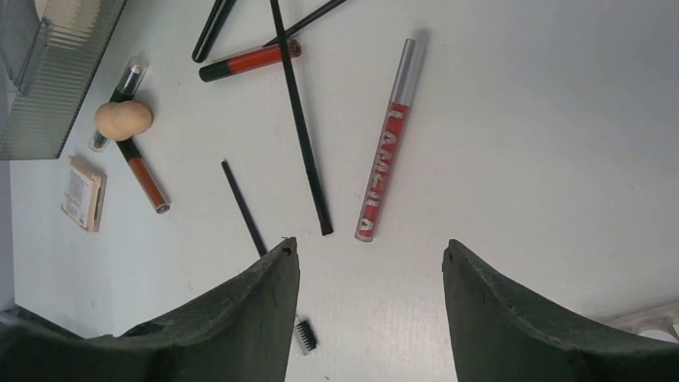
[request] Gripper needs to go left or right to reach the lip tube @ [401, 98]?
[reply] right
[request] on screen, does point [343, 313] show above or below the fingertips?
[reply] below
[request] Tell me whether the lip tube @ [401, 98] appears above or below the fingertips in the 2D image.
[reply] above
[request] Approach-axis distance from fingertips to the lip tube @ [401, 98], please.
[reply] ~132 millimeters
